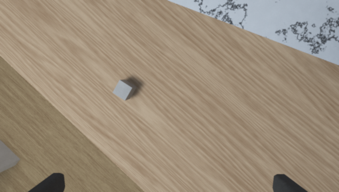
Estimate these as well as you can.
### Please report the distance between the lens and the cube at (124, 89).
Around 340 millimetres

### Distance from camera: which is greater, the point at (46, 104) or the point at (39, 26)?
The point at (46, 104)

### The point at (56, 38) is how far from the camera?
Around 373 millimetres

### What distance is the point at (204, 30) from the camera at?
Around 334 millimetres

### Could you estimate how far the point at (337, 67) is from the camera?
Around 310 millimetres

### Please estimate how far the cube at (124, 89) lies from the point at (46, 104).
Around 1023 millimetres

